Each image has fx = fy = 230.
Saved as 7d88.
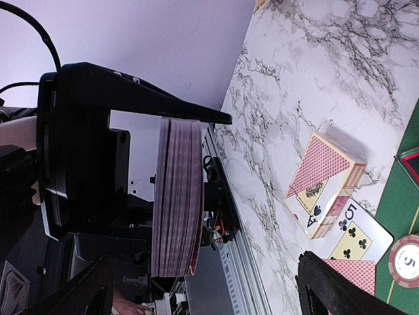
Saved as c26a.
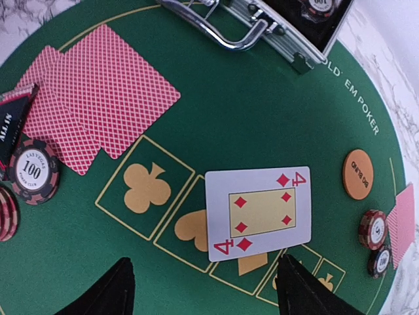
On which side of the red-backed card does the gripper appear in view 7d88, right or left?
left
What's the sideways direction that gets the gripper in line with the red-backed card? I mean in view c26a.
left
